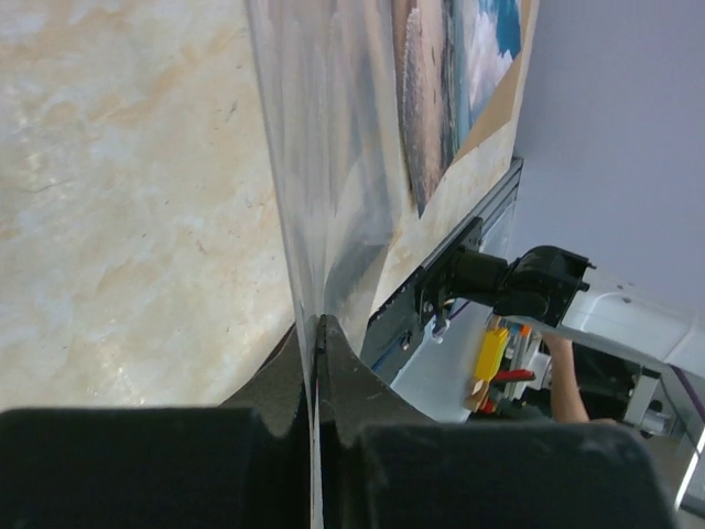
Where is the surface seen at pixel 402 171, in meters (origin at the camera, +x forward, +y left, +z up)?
(0.418, -0.043, 0.081)

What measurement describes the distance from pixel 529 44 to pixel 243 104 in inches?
21.91

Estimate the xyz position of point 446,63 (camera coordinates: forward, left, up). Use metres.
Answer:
(0.430, -0.083, 0.179)

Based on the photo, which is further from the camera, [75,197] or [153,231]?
[153,231]

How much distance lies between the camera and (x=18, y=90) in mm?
147

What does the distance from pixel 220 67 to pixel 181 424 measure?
0.217m

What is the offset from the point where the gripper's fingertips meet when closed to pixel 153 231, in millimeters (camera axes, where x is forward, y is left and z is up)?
(62, 80, 34)

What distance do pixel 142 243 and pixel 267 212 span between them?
0.283ft

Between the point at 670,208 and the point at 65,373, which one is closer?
the point at 65,373

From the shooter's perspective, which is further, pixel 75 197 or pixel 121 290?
pixel 121 290

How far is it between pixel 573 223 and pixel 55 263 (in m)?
0.825

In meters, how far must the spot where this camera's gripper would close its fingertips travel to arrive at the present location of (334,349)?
0.038

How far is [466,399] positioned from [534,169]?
18.92 inches

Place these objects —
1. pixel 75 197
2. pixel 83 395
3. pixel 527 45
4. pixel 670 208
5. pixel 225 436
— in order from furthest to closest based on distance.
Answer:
pixel 670 208
pixel 527 45
pixel 83 395
pixel 75 197
pixel 225 436

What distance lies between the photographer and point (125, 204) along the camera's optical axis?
194mm

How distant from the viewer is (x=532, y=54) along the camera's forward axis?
74.3cm

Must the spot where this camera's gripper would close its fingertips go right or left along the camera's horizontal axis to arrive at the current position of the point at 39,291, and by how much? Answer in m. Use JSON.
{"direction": "left", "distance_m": 0.108}

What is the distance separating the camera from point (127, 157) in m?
0.188

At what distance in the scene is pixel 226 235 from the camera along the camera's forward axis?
253mm

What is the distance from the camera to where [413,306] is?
0.547m

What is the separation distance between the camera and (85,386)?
20.2cm

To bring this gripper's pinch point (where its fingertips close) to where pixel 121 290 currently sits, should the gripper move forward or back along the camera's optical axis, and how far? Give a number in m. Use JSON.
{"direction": "forward", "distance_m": 0.056}

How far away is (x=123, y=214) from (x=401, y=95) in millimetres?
246

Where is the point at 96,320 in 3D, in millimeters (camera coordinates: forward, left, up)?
(197, 111, -24)

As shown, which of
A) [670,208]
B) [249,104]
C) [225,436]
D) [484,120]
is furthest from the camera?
[670,208]

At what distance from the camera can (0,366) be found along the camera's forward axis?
0.167 meters

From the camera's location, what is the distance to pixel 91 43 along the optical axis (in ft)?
0.536
